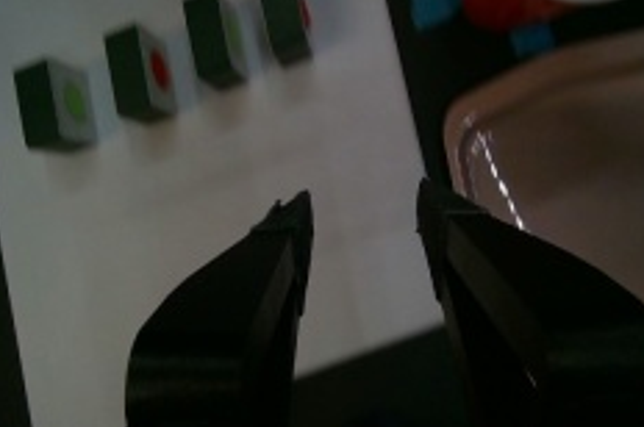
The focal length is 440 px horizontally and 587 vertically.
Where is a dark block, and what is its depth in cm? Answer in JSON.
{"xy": [284, 15], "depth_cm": 24.4}
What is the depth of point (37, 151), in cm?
28.0
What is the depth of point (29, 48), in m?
0.283
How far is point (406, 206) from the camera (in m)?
0.266
